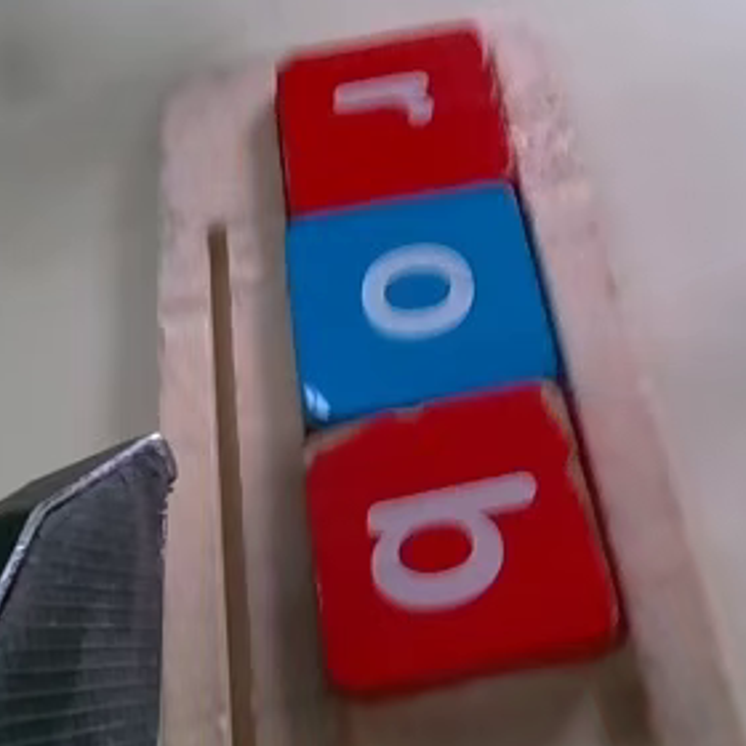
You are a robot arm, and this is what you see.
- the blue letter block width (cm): 3.1
